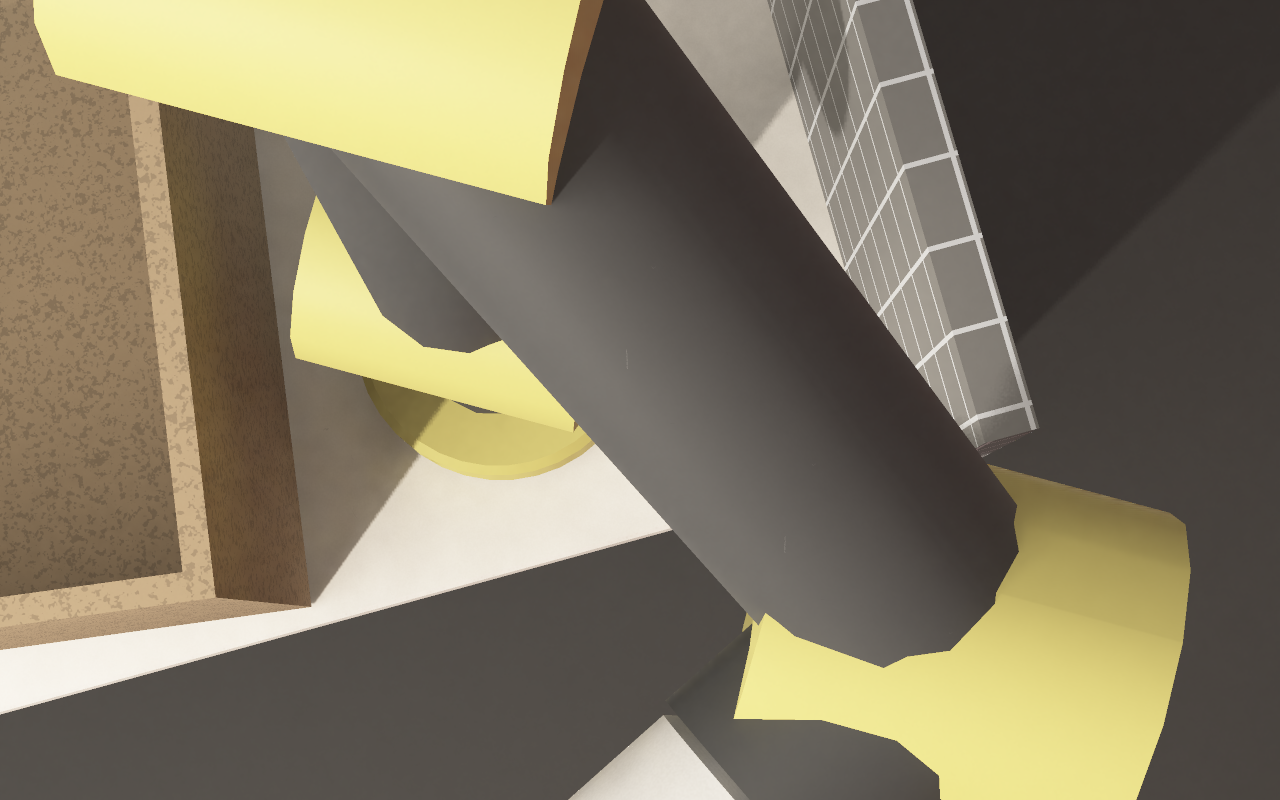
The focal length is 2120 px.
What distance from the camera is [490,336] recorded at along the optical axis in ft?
2.348

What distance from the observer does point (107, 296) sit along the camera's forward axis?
96.2 centimetres

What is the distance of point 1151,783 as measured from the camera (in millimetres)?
1767

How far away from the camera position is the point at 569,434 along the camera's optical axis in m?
0.925

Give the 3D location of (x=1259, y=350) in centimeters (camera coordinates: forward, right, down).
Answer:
(180.8, 52.8, -4.2)

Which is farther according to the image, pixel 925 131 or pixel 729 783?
pixel 925 131

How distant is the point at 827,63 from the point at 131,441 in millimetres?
354

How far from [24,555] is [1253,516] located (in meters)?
1.158

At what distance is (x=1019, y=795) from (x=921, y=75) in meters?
0.305

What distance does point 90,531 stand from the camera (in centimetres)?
95.0

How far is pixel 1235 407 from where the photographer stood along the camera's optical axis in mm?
1803

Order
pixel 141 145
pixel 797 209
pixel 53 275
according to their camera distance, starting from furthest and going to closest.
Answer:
pixel 53 275, pixel 141 145, pixel 797 209

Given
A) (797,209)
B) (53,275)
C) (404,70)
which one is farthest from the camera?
(53,275)

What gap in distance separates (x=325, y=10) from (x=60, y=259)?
0.602m

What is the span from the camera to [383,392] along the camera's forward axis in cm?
92.7

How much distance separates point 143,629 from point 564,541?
0.190 metres

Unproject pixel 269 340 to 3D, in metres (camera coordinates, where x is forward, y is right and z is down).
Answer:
(0.934, -0.163, -0.026)

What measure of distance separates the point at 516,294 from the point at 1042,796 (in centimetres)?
20.1

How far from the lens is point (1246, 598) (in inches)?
70.26

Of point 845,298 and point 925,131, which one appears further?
point 925,131

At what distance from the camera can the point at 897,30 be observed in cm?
76.4

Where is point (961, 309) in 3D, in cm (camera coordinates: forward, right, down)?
(75.3, 11.4, -3.2)

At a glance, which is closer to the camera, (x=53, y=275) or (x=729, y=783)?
(x=729, y=783)
